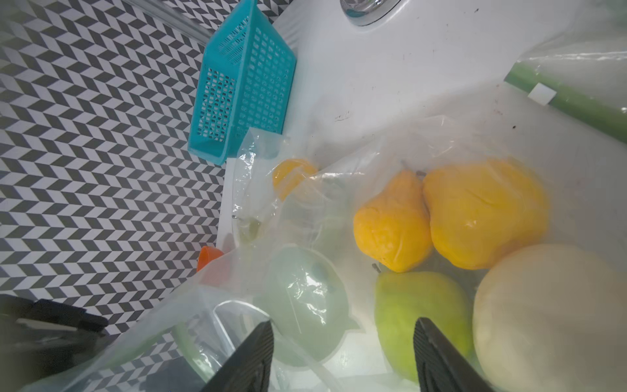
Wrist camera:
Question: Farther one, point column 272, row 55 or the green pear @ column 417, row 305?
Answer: Point column 272, row 55

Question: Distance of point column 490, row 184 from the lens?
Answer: 14.0 cm

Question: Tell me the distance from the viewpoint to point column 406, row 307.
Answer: 14.9 cm

